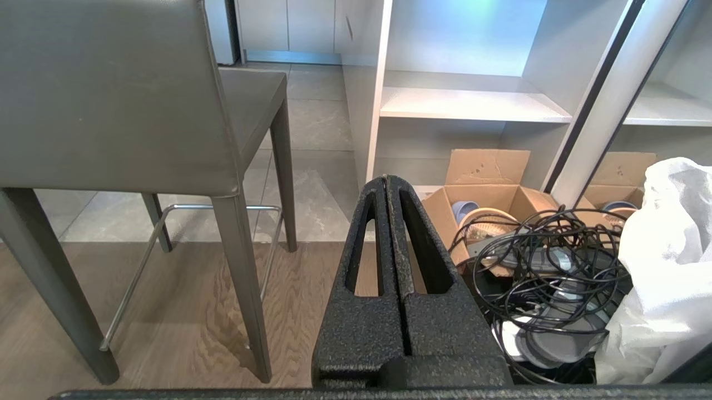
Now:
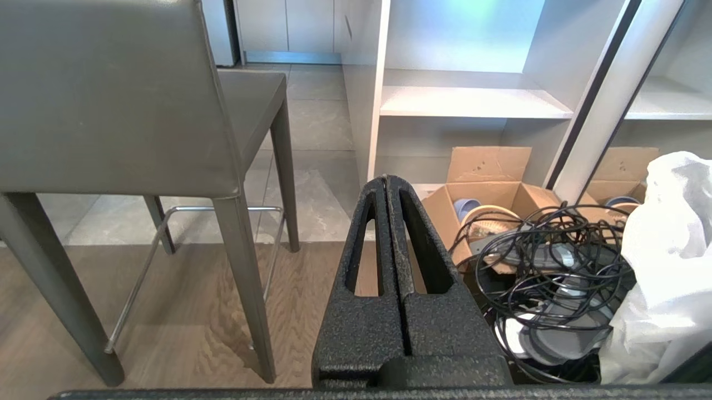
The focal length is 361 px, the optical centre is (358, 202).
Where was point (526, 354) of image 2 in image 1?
[522, 357]
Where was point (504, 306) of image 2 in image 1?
[501, 309]
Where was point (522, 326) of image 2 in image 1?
[518, 329]
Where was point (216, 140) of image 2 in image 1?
[216, 138]
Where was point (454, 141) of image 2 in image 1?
[453, 143]
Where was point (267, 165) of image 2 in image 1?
[266, 164]
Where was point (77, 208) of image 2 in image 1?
[74, 204]
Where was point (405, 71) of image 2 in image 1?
[405, 72]
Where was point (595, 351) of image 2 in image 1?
[591, 355]
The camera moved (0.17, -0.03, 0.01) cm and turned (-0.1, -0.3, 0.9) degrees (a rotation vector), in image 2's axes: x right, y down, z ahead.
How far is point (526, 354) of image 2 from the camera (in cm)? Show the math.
Match in image 1: (522, 357)
Lens distortion: small
With the camera's turn undone = (522, 357) rotated by (0.1, 0.3, -0.9) degrees = (527, 354)
Shift in x = 527 - 526 = 1 px, too small to triangulate
Depth by eye ~ 61.3 cm
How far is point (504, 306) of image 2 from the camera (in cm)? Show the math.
Match in image 1: (501, 309)
Lens distortion: small
With the camera's turn undone = (501, 309) rotated by (0.1, 0.3, -0.9) degrees = (505, 306)
Shift in x = 505 - 504 = 1 px, too small to triangulate
Depth by eye ~ 67.0 cm
